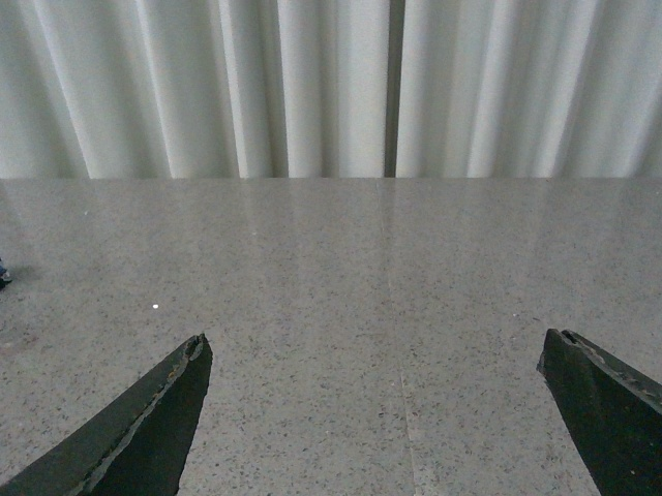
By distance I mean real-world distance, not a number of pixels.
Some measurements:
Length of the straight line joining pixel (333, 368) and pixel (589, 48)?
23.3 in.
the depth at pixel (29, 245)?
19.3 in.
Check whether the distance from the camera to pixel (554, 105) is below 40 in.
Yes.
